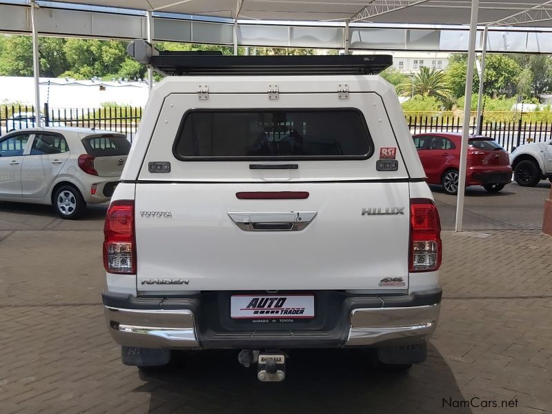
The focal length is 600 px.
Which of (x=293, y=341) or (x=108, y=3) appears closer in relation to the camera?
(x=293, y=341)

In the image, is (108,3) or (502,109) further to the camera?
(502,109)

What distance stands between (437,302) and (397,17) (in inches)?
710

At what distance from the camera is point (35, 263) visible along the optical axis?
7949 mm

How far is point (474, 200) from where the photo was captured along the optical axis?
14.3m

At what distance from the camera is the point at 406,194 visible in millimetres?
3494

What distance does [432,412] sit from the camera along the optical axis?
3900 mm

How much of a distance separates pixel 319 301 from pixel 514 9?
56.8 feet

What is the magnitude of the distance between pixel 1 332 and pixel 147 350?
2289 mm

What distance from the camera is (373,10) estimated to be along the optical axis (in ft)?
61.3

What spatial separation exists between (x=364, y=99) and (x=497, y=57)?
3054 inches

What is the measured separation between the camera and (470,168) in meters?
14.7

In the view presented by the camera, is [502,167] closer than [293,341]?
No

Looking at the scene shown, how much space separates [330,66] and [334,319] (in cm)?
162

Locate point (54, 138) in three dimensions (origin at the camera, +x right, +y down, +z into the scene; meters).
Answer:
(-4.07, -1.26, 11.04)

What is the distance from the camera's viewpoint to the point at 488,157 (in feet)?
48.2

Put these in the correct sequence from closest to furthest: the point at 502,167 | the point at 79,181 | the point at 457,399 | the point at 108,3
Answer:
1. the point at 457,399
2. the point at 79,181
3. the point at 502,167
4. the point at 108,3

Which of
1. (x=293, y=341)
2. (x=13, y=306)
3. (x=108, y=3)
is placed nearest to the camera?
(x=293, y=341)

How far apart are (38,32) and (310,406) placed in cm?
1653

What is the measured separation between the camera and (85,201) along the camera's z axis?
1089cm

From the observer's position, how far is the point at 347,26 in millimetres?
20891

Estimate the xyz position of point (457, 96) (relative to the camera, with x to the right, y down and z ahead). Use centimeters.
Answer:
(2201, -1346, 7294)

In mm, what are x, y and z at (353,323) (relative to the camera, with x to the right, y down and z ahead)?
(443, 664, 3428)
